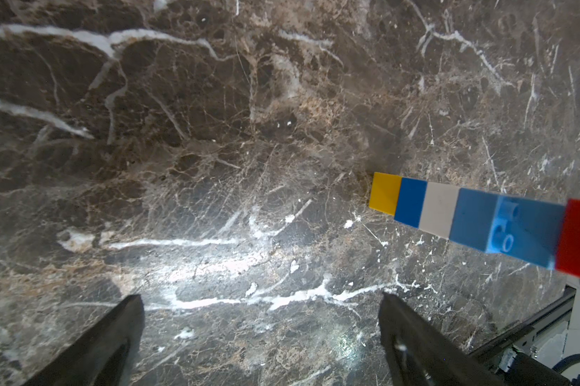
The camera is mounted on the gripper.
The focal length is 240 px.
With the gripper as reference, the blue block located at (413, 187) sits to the right.
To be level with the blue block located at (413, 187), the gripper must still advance 8.7 cm.
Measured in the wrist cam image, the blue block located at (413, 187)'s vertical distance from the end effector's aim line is 0.4 cm up.
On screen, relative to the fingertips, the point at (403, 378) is lower.
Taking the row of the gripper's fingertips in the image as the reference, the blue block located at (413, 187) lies above it.
